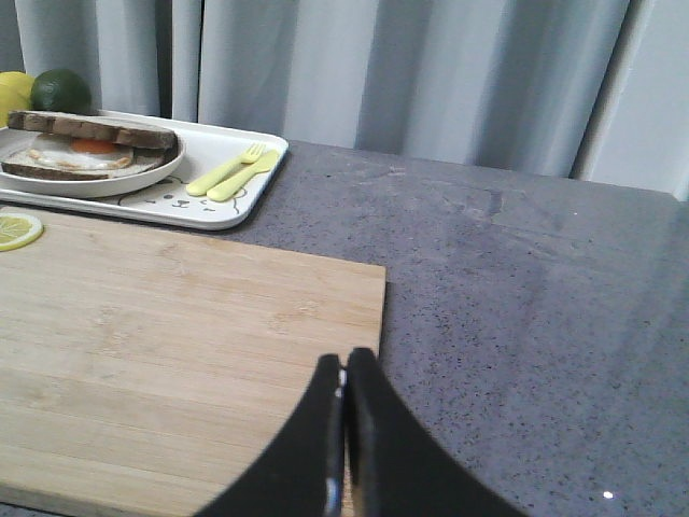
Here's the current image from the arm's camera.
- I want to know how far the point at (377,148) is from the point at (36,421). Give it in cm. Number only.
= 58.3
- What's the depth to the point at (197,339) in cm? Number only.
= 33.2
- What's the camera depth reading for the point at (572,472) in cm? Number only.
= 29.5
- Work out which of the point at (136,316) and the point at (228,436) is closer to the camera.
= point at (228,436)
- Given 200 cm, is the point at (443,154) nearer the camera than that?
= yes
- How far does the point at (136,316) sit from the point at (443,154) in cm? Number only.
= 52.3
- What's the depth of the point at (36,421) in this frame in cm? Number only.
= 26.7
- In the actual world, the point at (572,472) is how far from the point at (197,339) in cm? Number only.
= 23.0
